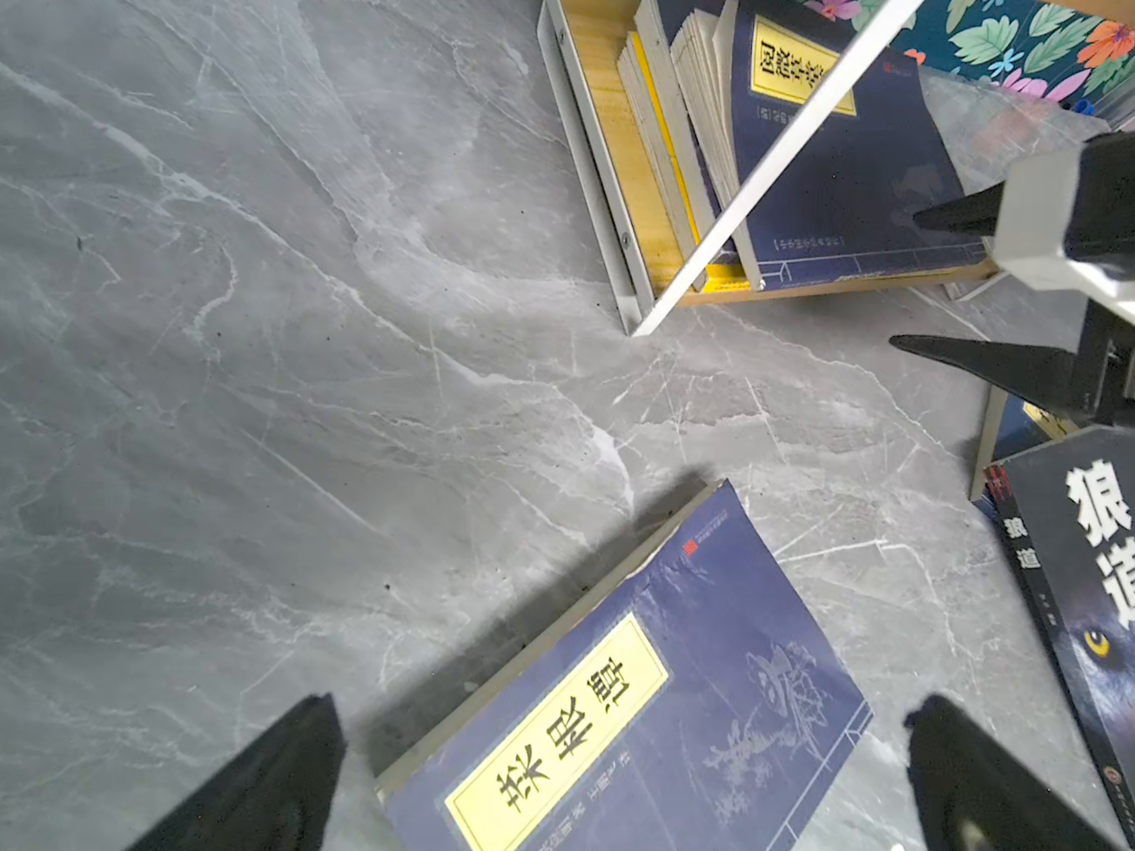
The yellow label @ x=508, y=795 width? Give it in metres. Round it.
0.03 m or so.
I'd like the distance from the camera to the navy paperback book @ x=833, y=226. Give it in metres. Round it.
The camera is 0.30 m from the navy paperback book @ x=833, y=226.
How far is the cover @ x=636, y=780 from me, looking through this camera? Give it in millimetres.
Close to 232 mm.
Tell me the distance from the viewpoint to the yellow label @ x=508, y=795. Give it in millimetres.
That's 208 mm.
